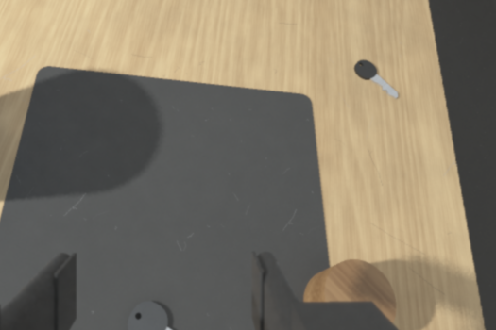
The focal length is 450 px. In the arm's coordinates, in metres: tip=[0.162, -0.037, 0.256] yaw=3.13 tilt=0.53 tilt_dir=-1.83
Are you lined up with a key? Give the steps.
Key: pixel (150, 323)
Spot straight below the gripper: (143, 326)
Gap right in the image ~ 0.004 m
Gap up in the image ~ 0.001 m
Image right, in the arm's axes = (cos(yaw), sin(yaw)) = (cos(3.13), sin(3.13)) = (-1.000, 0.012)
Image up, in the arm's axes = (-sin(yaw), cos(yaw)) = (-0.012, -1.000)
Move = gap right * image right + gap up * image up = 0.004 * (-1.000, 0.012) + 0.001 * (-0.012, -1.000) = (-0.004, -0.001) m
Target = tip + move = (0.162, -0.037) + (-0.004, -0.001) = (0.158, -0.038) m
Distance to move = sqrt((-0.004)**2 + (-0.001)**2) = 0.004 m
Lined up (within 0.02 m)? 0.004 < 0.02, so yes
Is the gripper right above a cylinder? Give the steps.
Cylinder: pixel (352, 286)
Spot straight below the gripper: (143, 326)
Gap right in the image ~ 0.123 m
Gap up in the image ~ 0.020 m
Image right, in the arm's axes = (cos(yaw), sin(yaw)) = (cos(3.13), sin(3.13)) = (-1.000, 0.012)
Image up, in the arm's axes = (-sin(yaw), cos(yaw)) = (-0.012, -1.000)
Move = gap right * image right + gap up * image up = 0.123 * (-1.000, 0.012) + 0.020 * (-0.012, -1.000) = (-0.123, -0.019) m
Target = tip + move = (0.162, -0.037) + (-0.123, -0.019) = (0.039, -0.056) m
Distance to move = sqrt((-0.123)**2 + (-0.019)**2) = 0.124 m
Lined up (within 0.02 m)? 0.124 >= 0.02, so no
